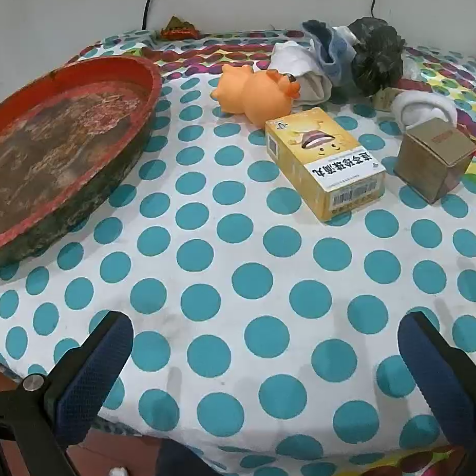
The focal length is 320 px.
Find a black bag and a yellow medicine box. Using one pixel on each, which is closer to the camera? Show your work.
Black bag: pixel (375, 54), depth ~ 24.5 cm
Yellow medicine box: pixel (326, 162), depth ~ 20.5 cm
Depths: 20.5 < 24.5
Closer: yellow medicine box
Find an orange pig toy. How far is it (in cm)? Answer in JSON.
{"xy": [256, 90], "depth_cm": 24.5}
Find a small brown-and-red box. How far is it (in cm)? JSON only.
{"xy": [434, 162], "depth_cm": 19.6}
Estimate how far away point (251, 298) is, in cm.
18.2
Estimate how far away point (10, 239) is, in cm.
16.7
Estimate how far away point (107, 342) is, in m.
0.09
